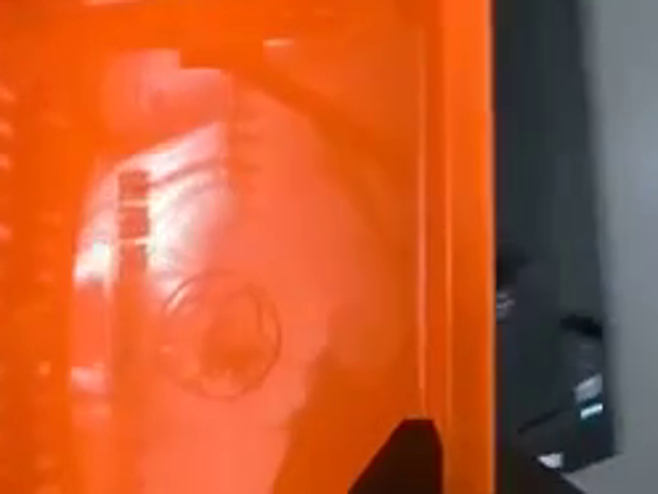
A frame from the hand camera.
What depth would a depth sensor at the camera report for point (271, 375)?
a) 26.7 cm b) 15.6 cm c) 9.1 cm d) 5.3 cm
b) 15.6 cm
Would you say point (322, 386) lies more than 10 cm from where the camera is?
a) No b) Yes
b) Yes
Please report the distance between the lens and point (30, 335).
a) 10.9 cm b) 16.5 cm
b) 16.5 cm
